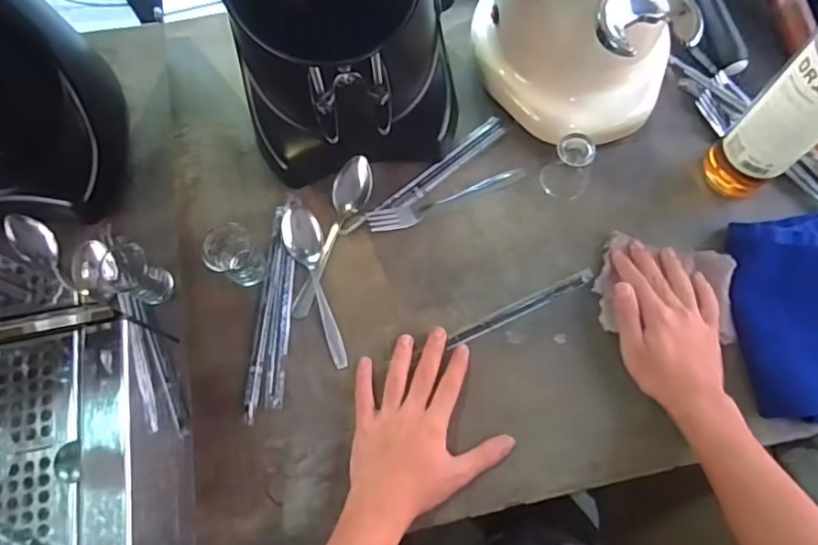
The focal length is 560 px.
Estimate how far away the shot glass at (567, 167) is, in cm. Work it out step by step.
Opposite edges: (576, 132), (557, 198)
True size across the line of sight ~ 6.8 cm
Size in the image = sqrt((576 - 557)**2 + (198 - 132)**2) = 69 px
Depth = focal length * true size / size in the image = 560 * 6.8 / 69 = 55.2 cm
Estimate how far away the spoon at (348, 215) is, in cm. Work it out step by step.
Opposite edges: (357, 155), (302, 318)
True size across the line of sight ~ 16.9 cm
Size in the image = sqrt((357 - 302)**2 + (318 - 155)**2) = 172 px
Depth = focal length * true size / size in the image = 560 * 16.9 / 172 = 55.0 cm
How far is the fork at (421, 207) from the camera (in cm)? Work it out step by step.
Opposite edges: (366, 222), (525, 174)
True size across the line of sight ~ 17.0 cm
Size in the image = sqrt((525 - 366)**2 + (222 - 174)**2) = 166 px
Depth = focal length * true size / size in the image = 560 * 17.0 / 166 = 57.3 cm
